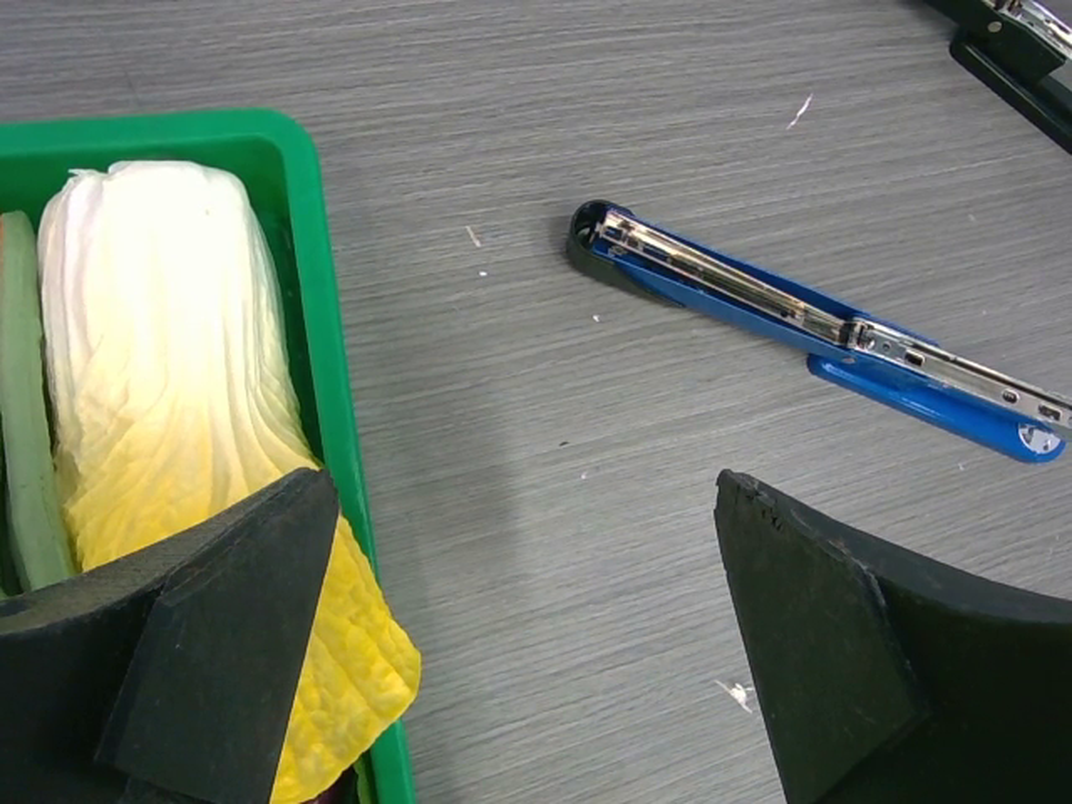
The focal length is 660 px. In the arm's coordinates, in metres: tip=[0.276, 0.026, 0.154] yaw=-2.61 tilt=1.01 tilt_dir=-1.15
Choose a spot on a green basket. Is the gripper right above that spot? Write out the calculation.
Green basket: at (255, 143)
Spot straight below the gripper: (468, 487)
Error right in the picture ≈ -0.081 m
Error up in the picture ≈ 0.117 m
Picture right, in the arm's axes = (cos(yaw), sin(yaw)) = (cos(-2.61), sin(-2.61)) = (-0.862, -0.507)
Picture up, in the arm's axes = (-sin(yaw), cos(yaw)) = (0.507, -0.862)
Move = error right × picture right + error up × picture up = -0.081 × (-0.862, -0.507) + 0.117 × (0.507, -0.862) = (0.129, -0.060) m
New position = tip + move = (0.276, 0.026) + (0.129, -0.060) = (0.405, -0.034) m
Distance to move = √(0.129² + (-0.060)²) = 0.142 m
Lined up (within 0.02 m)? 0.142 ≥ 0.02, so no
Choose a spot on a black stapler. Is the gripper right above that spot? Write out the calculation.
Black stapler: at (1014, 42)
Spot straight below the gripper: (468, 487)
Error right in the picture ≈ 0.278 m
Error up in the picture ≈ 0.231 m
Picture right, in the arm's axes = (cos(yaw), sin(yaw)) = (cos(-2.61), sin(-2.61)) = (-0.862, -0.507)
Picture up, in the arm's axes = (-sin(yaw), cos(yaw)) = (0.507, -0.862)
Move = error right × picture right + error up × picture up = 0.278 × (-0.862, -0.507) + 0.231 × (0.507, -0.862) = (-0.123, -0.340) m
New position = tip + move = (0.276, 0.026) + (-0.123, -0.340) = (0.153, -0.314) m
Distance to move = √((-0.123)² + (-0.340)²) = 0.362 m
Lined up (within 0.02 m)? 0.362 ≥ 0.02, so no
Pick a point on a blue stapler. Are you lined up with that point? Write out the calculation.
Blue stapler: at (858, 350)
Spot straight below the gripper: (468, 487)
Error right in the picture ≈ 0.178 m
Error up in the picture ≈ 0.064 m
Picture right, in the arm's axes = (cos(yaw), sin(yaw)) = (cos(-2.61), sin(-2.61)) = (-0.862, -0.507)
Picture up, in the arm's axes = (-sin(yaw), cos(yaw)) = (0.507, -0.862)
Move = error right × picture right + error up × picture up = 0.178 × (-0.862, -0.507) + 0.064 × (0.507, -0.862) = (-0.121, -0.145) m
New position = tip + move = (0.276, 0.026) + (-0.121, -0.145) = (0.155, -0.119) m
Distance to move = √((-0.121)² + (-0.145)²) = 0.189 m
Lined up (within 0.02 m)? 0.189 ≥ 0.02, so no
